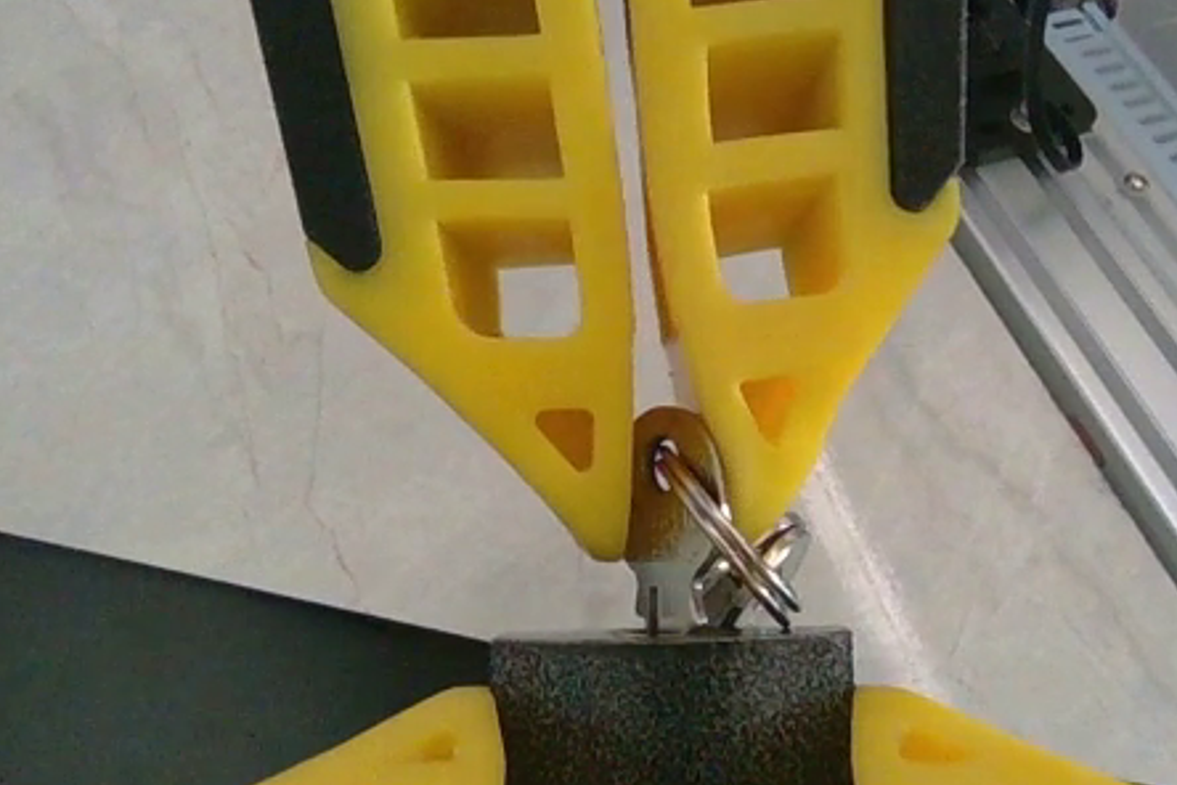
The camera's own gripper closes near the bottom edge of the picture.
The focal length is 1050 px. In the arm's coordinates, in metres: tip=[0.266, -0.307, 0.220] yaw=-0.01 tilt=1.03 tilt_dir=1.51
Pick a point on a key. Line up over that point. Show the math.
Key: pixel (672, 473)
Where the gripper would land: (683, 755)
Error right in the image ≈ -0.002 m
Error up in the image ≈ 0.021 m
Image right, in the arm's axes = (cos(yaw), sin(yaw)) = (cos(-0.01), sin(-0.01)) = (1.000, -0.010)
Image up, in the arm's axes = (-sin(yaw), cos(yaw)) = (0.010, 1.000)
Move = error right · image right + error up · image up = -0.002 · (1.000, -0.010) + 0.021 · (0.010, 1.000) = (-0.002, 0.021) m
Target = tip + move = (0.266, -0.307) + (-0.002, 0.021) = (0.264, -0.286) m
Length of the move = √((-0.002)² + 0.021²) = 0.021 m
Lined up before the move (within 0.02 m)? 0.021 ≥ 0.02, so no
